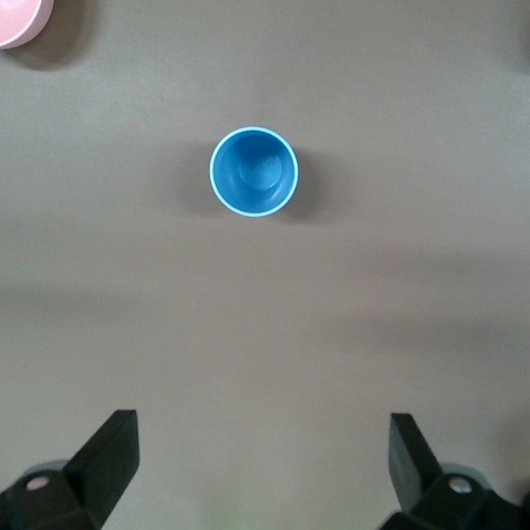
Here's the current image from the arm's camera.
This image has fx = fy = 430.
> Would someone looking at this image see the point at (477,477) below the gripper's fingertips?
Yes
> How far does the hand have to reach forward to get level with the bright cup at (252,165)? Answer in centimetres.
Around 33.5 centimetres
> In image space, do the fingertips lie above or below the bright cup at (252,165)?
Below
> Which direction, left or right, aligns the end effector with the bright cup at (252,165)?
Left
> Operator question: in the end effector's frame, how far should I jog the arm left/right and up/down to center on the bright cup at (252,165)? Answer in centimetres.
Left 3.5 centimetres; up 13.6 centimetres
